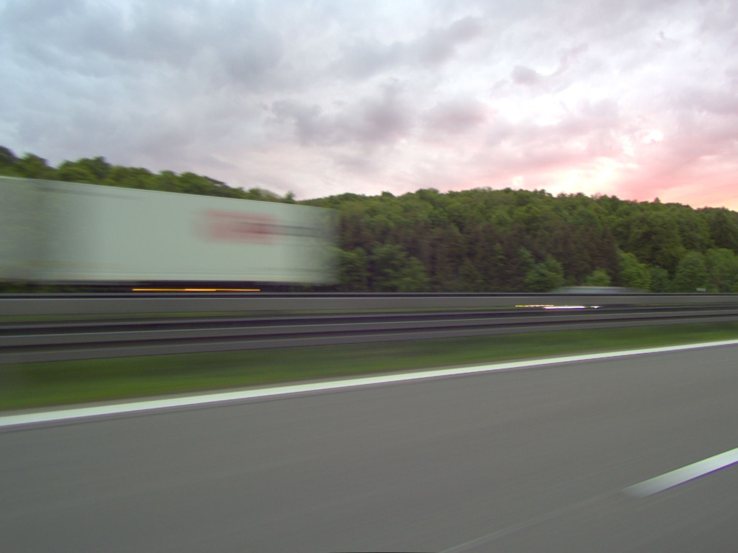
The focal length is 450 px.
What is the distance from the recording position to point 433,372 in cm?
720

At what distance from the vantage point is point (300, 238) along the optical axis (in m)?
15.9

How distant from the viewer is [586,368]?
7.74 m

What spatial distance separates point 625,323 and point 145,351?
33.9ft

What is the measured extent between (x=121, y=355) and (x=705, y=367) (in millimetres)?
9462

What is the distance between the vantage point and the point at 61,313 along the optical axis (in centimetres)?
571

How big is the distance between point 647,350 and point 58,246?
15.1 m

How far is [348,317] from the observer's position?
951 centimetres

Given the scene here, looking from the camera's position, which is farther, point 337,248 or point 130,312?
point 337,248

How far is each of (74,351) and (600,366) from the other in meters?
8.11

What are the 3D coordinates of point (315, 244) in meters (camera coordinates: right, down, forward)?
(-1.88, -1.11, 16.26)

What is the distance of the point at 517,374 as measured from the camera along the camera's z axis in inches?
281

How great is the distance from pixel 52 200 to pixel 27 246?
1307 mm

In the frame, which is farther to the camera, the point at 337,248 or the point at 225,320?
the point at 337,248

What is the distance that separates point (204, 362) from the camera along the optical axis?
269 inches

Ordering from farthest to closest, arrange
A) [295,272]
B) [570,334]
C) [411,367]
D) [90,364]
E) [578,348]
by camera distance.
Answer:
[295,272], [570,334], [578,348], [411,367], [90,364]

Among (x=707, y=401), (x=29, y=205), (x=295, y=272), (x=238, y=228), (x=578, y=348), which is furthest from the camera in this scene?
(x=295, y=272)

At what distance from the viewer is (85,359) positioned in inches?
222

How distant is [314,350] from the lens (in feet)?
27.8

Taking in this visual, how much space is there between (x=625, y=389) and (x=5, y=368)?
318 inches

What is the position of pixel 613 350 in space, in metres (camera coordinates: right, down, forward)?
(5.40, 1.56, 9.80)

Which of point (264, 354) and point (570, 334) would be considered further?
point (570, 334)

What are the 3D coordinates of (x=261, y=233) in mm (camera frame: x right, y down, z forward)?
(-3591, -1385, 15319)
